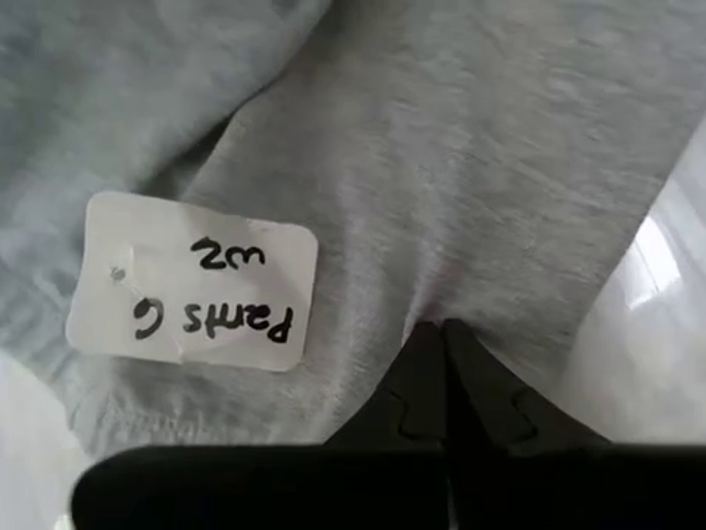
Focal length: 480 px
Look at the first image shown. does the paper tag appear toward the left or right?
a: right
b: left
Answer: b
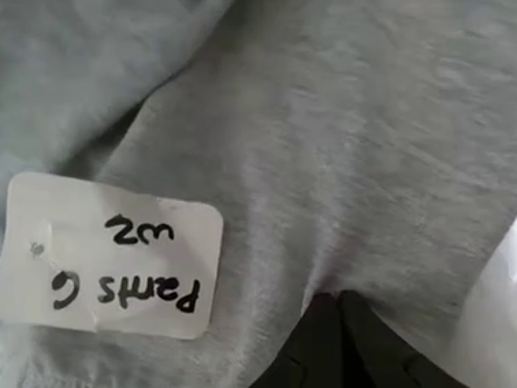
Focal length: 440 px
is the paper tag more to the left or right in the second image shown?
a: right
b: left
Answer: b
